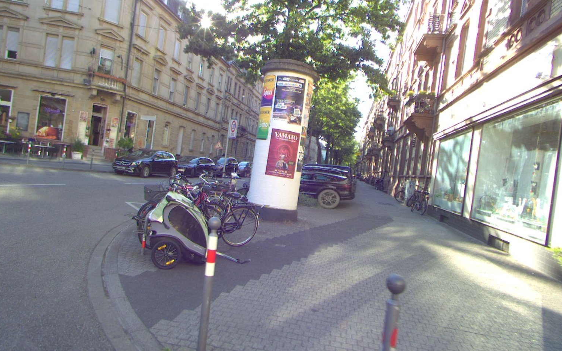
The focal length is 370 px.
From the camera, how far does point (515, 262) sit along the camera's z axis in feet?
25.0

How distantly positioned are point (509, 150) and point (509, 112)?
7.24 feet

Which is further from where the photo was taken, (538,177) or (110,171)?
(110,171)

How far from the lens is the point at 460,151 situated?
15145 millimetres

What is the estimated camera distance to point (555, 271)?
645 centimetres

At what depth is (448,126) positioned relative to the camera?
14622mm

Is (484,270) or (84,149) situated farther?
(84,149)

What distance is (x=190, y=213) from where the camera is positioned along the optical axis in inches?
196

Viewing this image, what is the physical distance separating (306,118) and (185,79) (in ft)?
89.7

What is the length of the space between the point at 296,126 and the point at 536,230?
5844 millimetres

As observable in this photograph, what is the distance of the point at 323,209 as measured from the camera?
14166mm

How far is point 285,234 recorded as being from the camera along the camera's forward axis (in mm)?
8257

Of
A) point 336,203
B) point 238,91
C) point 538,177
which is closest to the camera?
point 538,177

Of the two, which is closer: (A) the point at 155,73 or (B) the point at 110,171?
(B) the point at 110,171

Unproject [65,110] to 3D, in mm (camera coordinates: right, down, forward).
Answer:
(-14177, -4079, 23558)

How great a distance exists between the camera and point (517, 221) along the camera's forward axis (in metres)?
8.11

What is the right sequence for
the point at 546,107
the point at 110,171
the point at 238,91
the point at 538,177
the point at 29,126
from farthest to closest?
the point at 238,91
the point at 29,126
the point at 110,171
the point at 538,177
the point at 546,107

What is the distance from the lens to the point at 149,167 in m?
19.3

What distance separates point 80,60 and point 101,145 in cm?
558

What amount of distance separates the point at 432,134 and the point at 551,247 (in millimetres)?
11843

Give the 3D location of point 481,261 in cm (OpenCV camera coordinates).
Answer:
(394, 163, 737)

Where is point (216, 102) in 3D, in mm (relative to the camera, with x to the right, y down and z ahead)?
(-7713, -8298, 43026)

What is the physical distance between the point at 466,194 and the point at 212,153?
36039 millimetres
